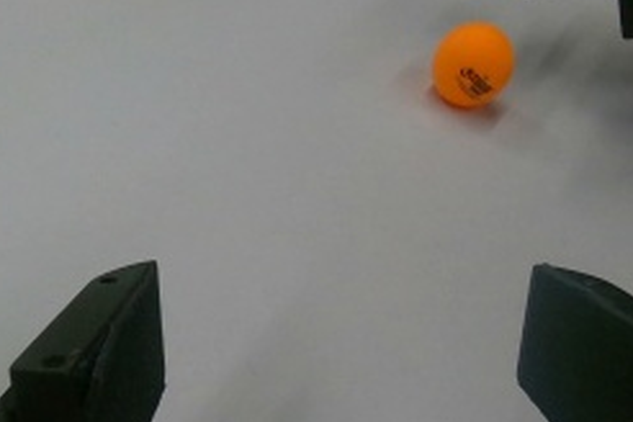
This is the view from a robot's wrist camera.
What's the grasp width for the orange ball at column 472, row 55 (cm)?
The orange ball at column 472, row 55: about 3.9 centimetres.
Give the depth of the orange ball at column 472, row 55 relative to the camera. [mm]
Estimated at 270 millimetres.
